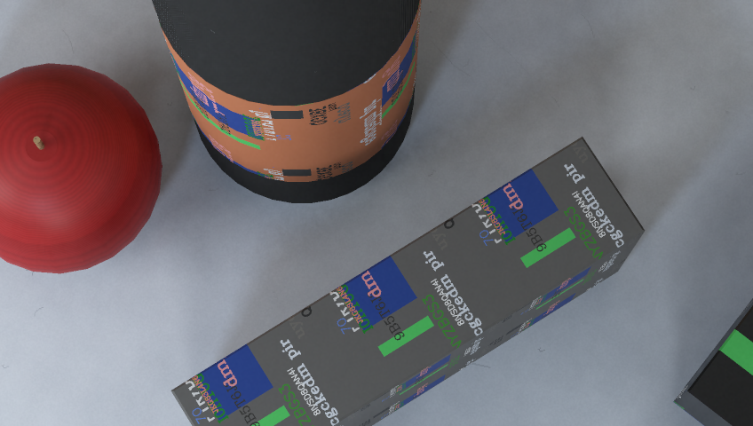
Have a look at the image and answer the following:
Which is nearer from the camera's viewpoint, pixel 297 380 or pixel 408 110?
pixel 297 380

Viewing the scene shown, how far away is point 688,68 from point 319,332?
0.672 ft

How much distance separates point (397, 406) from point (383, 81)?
0.505ft

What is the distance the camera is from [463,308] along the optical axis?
2.385 ft

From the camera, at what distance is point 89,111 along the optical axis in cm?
75.9

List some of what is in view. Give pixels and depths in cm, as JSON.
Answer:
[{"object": "box", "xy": [428, 304], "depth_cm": 72.7}]

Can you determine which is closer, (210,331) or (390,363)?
(390,363)

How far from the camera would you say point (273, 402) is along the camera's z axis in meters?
0.720

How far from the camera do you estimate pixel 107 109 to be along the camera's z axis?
2.506 feet

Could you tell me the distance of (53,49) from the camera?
834 mm

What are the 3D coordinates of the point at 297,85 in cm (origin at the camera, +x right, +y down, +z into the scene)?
(-2.4, -3.9, 64.6)

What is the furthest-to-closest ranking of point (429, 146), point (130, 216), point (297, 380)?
1. point (429, 146)
2. point (130, 216)
3. point (297, 380)

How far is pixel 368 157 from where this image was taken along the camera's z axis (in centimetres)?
78.2

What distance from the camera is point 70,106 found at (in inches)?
29.85

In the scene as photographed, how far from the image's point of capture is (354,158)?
768mm

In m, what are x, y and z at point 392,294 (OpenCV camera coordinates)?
(0.006, 0.028, 0.728)

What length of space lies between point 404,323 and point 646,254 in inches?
5.31

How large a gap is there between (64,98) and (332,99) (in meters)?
0.132
